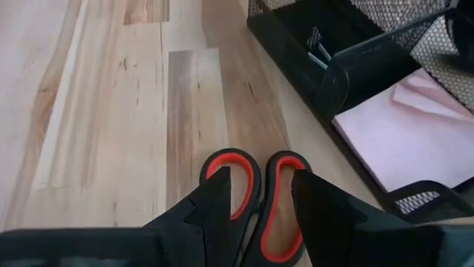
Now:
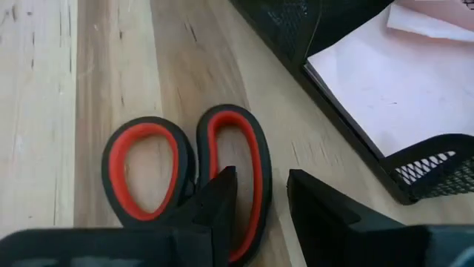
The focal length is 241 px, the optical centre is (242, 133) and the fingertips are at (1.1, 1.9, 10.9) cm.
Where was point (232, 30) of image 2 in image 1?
[279, 89]
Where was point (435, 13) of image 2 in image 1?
[427, 94]
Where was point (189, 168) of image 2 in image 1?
[258, 191]
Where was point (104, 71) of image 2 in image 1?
[187, 111]
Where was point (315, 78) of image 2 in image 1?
[340, 130]
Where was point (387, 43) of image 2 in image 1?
[393, 112]
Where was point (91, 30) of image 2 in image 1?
[177, 81]
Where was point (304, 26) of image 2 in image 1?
[337, 93]
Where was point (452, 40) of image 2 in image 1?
[438, 115]
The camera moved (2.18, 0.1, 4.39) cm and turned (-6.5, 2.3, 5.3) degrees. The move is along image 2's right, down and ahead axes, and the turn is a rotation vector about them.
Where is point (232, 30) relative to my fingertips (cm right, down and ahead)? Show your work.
In image 1: (279, 89)
Lens distortion: small
With the camera's turn undone = (279, 89) rotated by (6.5, -2.3, -5.3) degrees = (264, 57)
Parallax in x = 264 − 232 = 32 px
Pixels from centre = 264 − 242 = 22 px
Depth = (focal length × move right − pixels from centre × move ahead) / parallax = (241 × 2.18 − 22 × 4.39) / 32 = (525.38 − 96.58) / 32 = 428.8 / 32 = 13.4 cm
Right of the camera = (x − centre x) × depth / focal length = (232 − 242) × 13.4 / 241 = -0.6 cm
Down from the camera = (y − centre y) × depth / focal length = (30 − 133) × 13.4 / 241 = -5.7 cm
From the fingertips = (right, down, depth) − fingertips = (-0.6, -5.7, 13.4) − (1.1, 1.9, 10.9) = (-1.7, -7.6, 2.5) cm
Between the fingers? no
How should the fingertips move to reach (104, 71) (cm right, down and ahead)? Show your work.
In image 1: (187, 111)
Lens distortion: small
With the camera's turn undone = (187, 111) rotated by (6.5, -2.3, -5.3) degrees = (173, 88)
Parallax in x = 173 − 104 = 69 px
Pixels from centre = 173 − 242 = -69 px
Depth = (focal length × move right − pixels from centre × move ahead) / parallax = (241 × 2.18 − (-69) × 4.39) / 69 = (525.38 − (-302.91)) / 69 = 828.29 / 69 = 12.0 cm
Right of the camera = (x − centre x) × depth / focal length = (104 − 242) × 12.0 / 241 = -6.9 cm
Down from the camera = (y − centre y) × depth / focal length = (71 − 133) × 12.0 / 241 = -3.1 cm
From the fingertips = (right, down, depth) − fingertips = (-6.9, -3.1, 12.0) − (1.1, 1.9, 10.9) = (-8.0, -5.0, 1.1) cm
Between the fingers? no
